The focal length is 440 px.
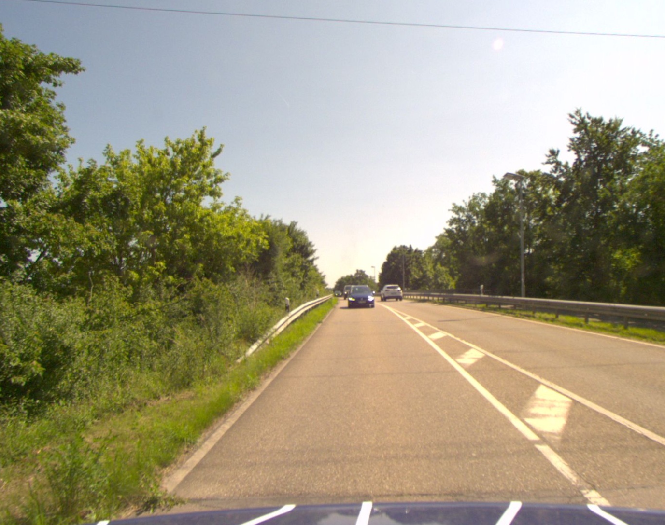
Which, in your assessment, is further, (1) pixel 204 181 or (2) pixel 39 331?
(1) pixel 204 181

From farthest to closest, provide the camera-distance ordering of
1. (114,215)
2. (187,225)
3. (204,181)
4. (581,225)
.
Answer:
(581,225) > (204,181) > (187,225) > (114,215)

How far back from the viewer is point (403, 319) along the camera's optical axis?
2037 cm

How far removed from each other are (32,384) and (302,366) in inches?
187

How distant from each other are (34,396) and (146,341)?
4.31 metres

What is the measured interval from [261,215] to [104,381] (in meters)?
12.6

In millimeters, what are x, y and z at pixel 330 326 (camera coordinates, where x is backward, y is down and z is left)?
(-17011, 2530, -34)

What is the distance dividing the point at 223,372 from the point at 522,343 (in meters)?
7.76

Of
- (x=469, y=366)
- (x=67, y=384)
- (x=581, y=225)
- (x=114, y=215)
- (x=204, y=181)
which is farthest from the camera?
(x=581, y=225)

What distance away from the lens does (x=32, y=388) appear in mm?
5155

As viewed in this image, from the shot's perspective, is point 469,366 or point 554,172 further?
point 554,172

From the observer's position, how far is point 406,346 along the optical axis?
11.6 meters

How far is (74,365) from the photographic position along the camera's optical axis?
5607 millimetres

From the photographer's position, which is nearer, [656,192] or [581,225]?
[656,192]

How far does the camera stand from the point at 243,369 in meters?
7.85

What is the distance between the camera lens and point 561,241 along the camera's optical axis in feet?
87.3

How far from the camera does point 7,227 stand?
9932 mm

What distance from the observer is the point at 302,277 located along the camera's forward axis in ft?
122

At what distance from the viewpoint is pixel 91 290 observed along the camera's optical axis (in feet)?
44.0

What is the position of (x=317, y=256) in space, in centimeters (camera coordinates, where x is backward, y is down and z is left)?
(-3544, -41, 99)

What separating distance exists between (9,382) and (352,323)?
13.6 m

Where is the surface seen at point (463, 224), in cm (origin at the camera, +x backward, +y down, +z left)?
(-3988, -344, -1231)

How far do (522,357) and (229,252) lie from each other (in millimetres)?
8864
